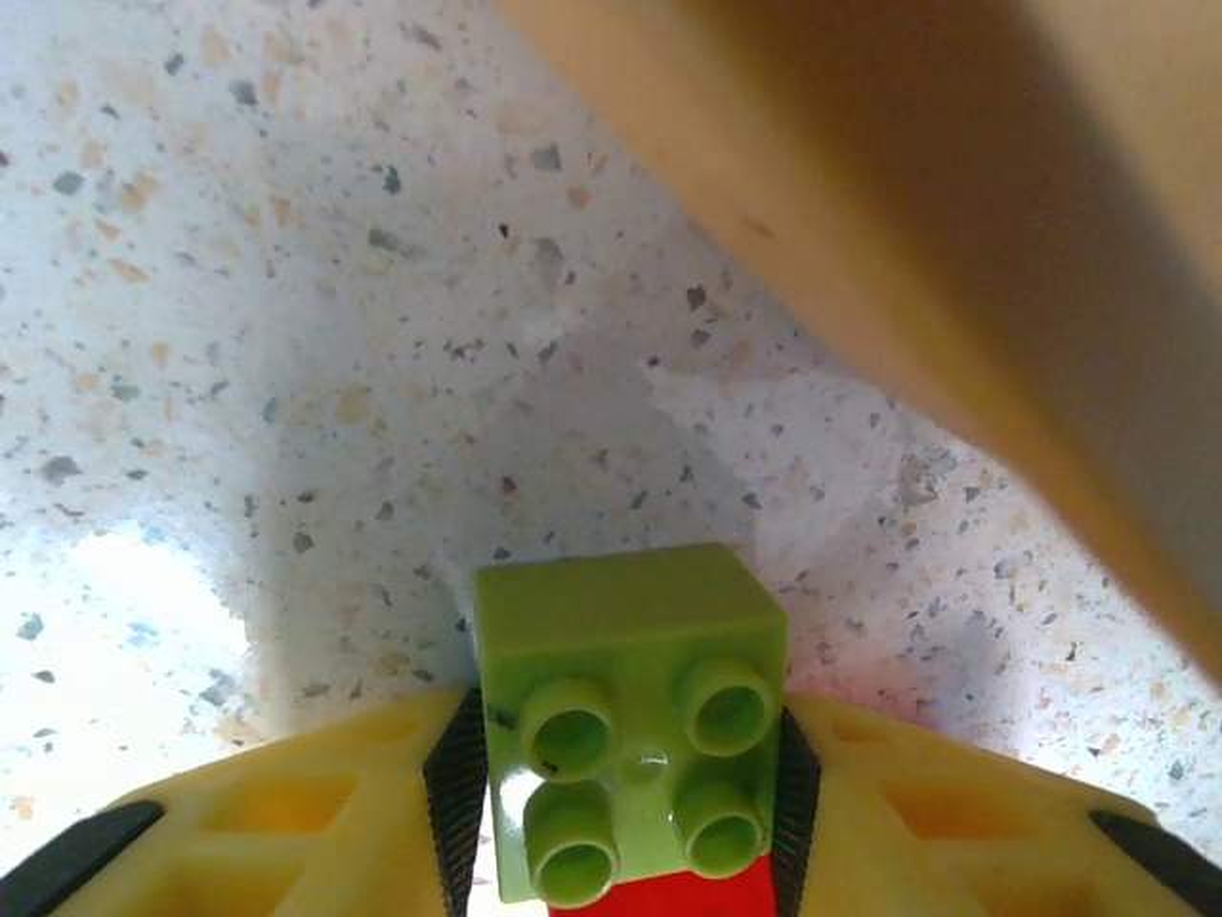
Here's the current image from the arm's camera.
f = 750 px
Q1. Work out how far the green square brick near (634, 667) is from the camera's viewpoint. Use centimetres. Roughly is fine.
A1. I'd say 7 centimetres.

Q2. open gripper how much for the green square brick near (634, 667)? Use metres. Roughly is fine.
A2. About 0.03 metres.

